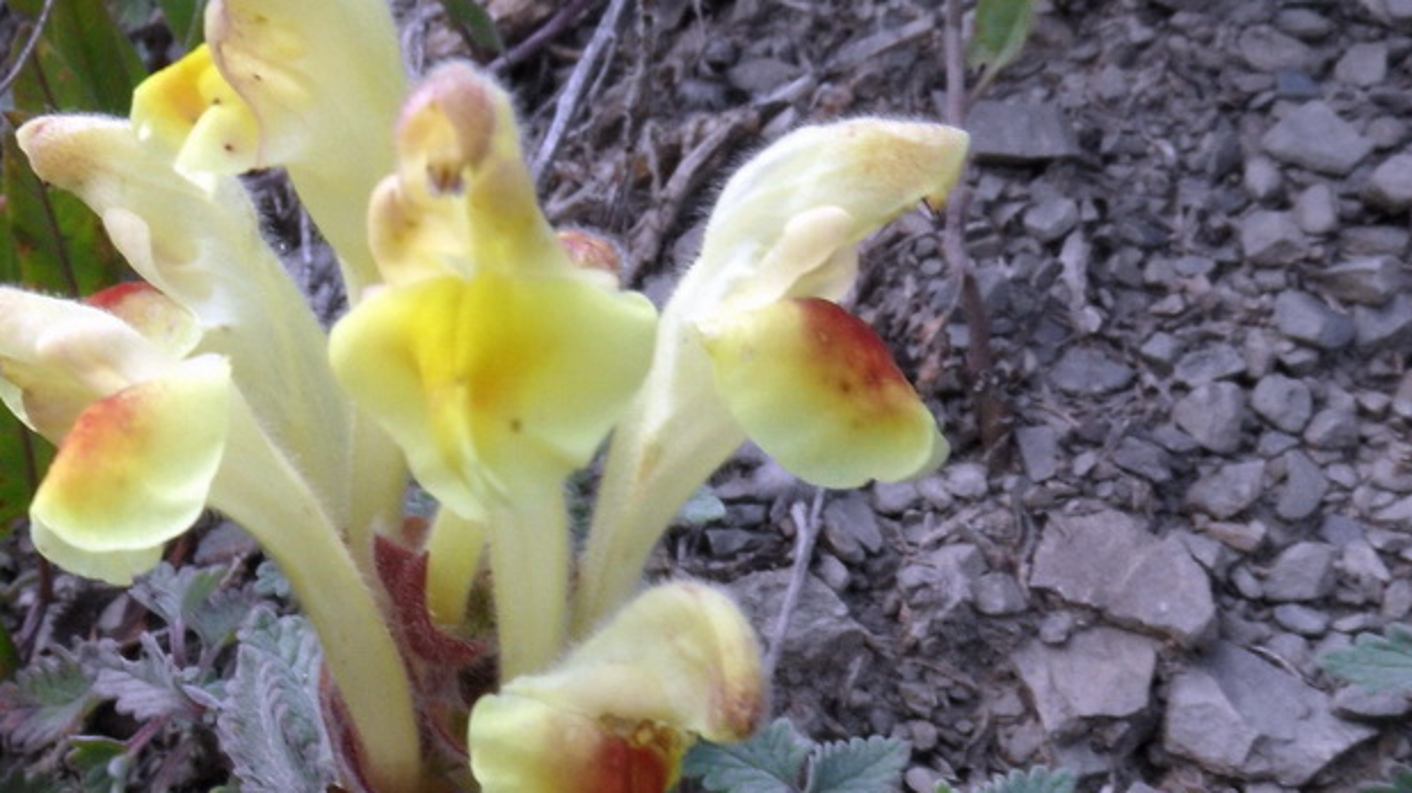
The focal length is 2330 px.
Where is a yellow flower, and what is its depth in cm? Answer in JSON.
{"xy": [773, 339], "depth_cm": 11.7}
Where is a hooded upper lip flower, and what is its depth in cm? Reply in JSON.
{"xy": [490, 346], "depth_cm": 11.0}
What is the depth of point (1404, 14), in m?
0.173
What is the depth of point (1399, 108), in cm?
16.9
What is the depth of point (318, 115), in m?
0.129
